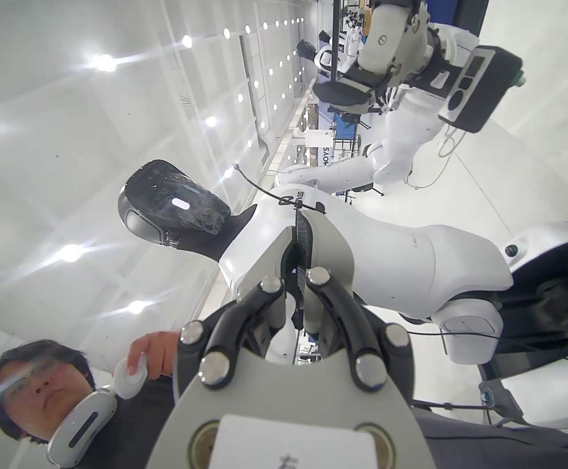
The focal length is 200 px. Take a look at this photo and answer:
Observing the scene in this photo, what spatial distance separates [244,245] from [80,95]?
2966mm

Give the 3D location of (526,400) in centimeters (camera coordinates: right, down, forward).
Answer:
(69.5, 56.0, 60.0)

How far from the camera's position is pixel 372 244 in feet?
1.454

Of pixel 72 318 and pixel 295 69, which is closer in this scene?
pixel 72 318

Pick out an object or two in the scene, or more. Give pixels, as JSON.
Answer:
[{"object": "white controller", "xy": [129, 377]}, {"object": "thin black zip tie", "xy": [262, 188]}]

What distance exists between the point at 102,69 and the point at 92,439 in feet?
10.804

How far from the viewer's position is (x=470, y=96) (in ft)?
0.623

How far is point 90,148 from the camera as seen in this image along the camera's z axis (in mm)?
2152

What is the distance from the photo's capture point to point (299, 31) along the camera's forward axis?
17.947ft

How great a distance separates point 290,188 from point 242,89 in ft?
16.467

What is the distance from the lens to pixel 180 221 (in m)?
0.450

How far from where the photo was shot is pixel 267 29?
4675 millimetres

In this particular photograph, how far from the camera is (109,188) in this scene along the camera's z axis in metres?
2.355

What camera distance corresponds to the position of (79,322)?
2.232 m

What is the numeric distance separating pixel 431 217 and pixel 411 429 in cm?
200.3

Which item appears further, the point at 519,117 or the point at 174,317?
the point at 174,317

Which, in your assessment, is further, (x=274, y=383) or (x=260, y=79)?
(x=260, y=79)

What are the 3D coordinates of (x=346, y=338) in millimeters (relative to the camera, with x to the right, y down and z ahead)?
(15, 40, 66)
